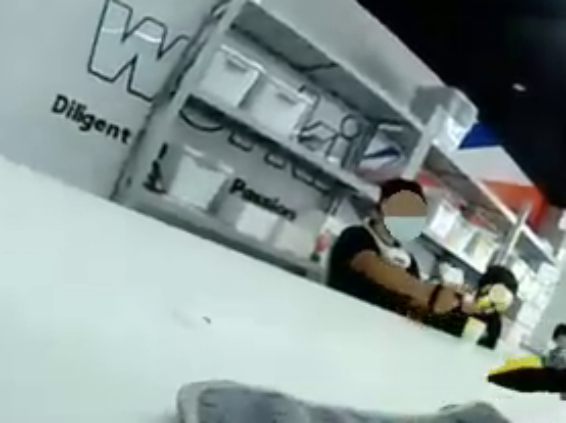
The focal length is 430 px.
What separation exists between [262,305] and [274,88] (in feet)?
5.79

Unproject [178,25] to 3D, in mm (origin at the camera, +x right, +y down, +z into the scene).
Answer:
(-674, -1170, 2492)

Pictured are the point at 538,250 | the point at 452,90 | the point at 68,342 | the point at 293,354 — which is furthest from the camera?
the point at 538,250

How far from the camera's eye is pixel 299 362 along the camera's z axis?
17.87 inches

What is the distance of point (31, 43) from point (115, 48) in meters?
0.52

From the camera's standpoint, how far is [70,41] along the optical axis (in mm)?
2188

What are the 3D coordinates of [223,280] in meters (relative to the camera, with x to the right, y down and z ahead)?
(-0.098, 0.111, 0.703)

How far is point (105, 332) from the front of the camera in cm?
30.9

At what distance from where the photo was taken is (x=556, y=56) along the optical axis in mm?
2568

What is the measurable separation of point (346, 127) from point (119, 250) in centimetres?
284.9

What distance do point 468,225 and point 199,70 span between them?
8.139 feet

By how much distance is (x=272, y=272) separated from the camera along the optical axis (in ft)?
3.49

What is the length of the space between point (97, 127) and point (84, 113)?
119 millimetres

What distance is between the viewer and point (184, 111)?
8.645ft

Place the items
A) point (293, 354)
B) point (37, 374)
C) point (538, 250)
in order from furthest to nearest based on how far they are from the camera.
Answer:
point (538, 250)
point (293, 354)
point (37, 374)

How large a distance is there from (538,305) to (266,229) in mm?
3899

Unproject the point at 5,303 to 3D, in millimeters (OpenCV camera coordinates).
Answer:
(-204, 55, 263)

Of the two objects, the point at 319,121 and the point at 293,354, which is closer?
the point at 293,354

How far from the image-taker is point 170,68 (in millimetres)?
2539

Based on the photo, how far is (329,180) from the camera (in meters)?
3.27

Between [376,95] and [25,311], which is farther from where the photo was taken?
[376,95]

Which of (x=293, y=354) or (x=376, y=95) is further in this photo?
(x=376, y=95)

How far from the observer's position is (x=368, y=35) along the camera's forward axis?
314.3cm
